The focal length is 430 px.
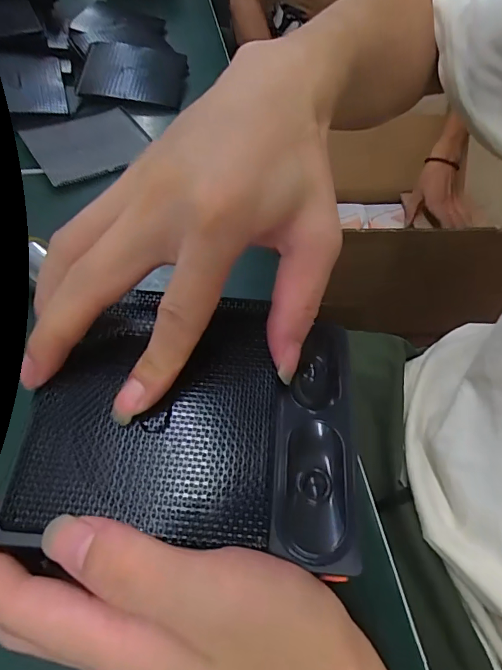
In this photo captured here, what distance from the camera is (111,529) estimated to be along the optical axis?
0.148m

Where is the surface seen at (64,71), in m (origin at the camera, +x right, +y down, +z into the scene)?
(-0.210, -0.297, 0.488)

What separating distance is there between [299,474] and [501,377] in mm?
245

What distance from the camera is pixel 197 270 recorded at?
164 mm

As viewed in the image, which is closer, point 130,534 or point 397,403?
point 130,534

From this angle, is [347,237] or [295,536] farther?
[347,237]

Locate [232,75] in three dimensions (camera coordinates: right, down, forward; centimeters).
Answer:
(-0.8, -11.8, 19.7)

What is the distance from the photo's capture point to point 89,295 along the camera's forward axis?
6.69 inches

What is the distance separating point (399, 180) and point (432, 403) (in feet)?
1.991

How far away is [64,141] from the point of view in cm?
42.5

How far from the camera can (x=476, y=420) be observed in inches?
14.55

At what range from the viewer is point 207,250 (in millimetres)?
161

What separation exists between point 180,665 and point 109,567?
3.6 centimetres

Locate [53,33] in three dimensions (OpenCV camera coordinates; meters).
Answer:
(-0.250, -0.382, 0.549)

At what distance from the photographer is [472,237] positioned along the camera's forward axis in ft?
1.998

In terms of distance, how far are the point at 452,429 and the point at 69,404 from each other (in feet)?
1.070

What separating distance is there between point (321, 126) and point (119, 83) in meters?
0.431

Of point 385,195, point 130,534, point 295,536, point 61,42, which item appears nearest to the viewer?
point 130,534

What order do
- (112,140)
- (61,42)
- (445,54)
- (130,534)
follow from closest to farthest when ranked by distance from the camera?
1. (130,534)
2. (445,54)
3. (112,140)
4. (61,42)

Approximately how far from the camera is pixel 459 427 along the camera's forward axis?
380 millimetres

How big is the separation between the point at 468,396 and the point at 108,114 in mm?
447

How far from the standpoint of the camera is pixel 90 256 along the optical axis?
0.168m

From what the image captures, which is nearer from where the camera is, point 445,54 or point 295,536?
point 295,536
